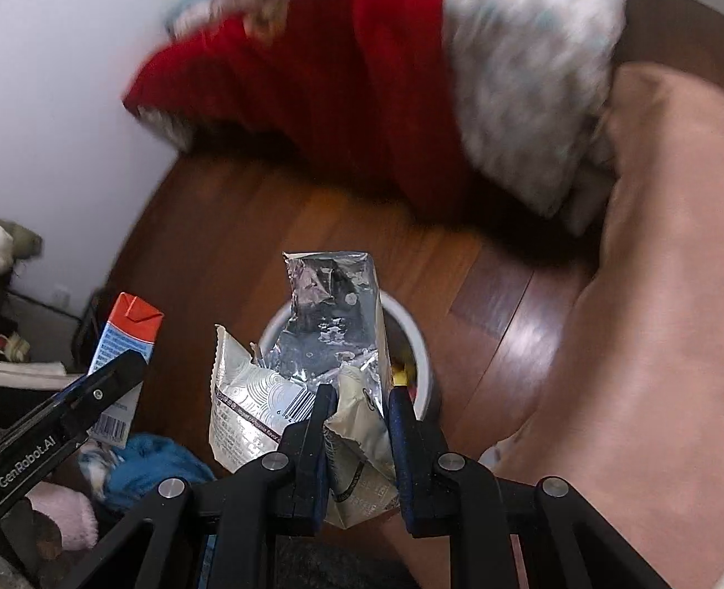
Query: Point x=623, y=406 to point x=154, y=105, how far? Give it in centimetres. Format: JSON
Result: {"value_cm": 152.4}
Query: distance camera point x=76, y=390
Give it in centimetres. Format: JSON
Result: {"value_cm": 10.1}
Query: For point x=289, y=86 and point x=586, y=132, which is farther from the camera? Format: JSON
Result: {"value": "point x=289, y=86"}
Query: How far is point x=154, y=105 from where the picture was taken? Give it in centimetres. Format: JSON
Result: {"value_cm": 101.3}
Query: How much is the distance from point x=272, y=65 to point x=586, y=132? Give it in centimetres. Format: JSON
Result: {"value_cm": 56.0}
Query: From the camera, how far is point x=438, y=302? Give it in centimetres. Format: JSON
Result: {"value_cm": 68.0}
Query: How far are point x=76, y=390 and point x=289, y=86 from each other? Give it in centimetres. Format: JSON
Result: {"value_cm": 66.4}
Query: How far away does point x=623, y=406 sit from the point where this was shot? Give it in centimetres. Format: JSON
Result: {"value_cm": 15.1}
